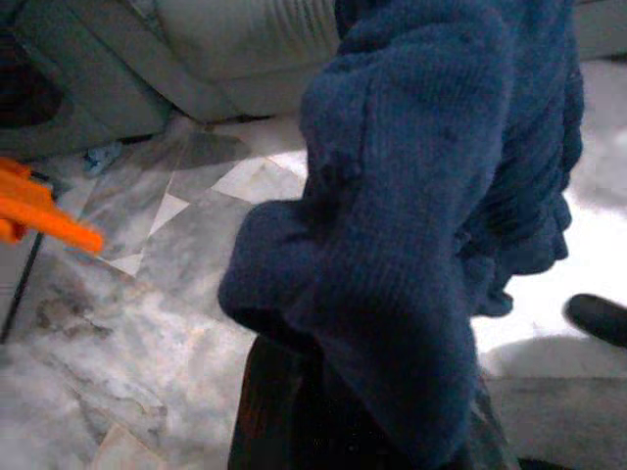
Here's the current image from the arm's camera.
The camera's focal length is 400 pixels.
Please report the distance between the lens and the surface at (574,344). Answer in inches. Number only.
27
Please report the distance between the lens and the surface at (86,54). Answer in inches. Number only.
35
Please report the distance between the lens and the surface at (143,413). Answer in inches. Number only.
34
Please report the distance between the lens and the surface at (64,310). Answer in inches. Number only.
42
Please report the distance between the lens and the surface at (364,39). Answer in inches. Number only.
3
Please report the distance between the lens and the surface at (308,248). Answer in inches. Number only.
2
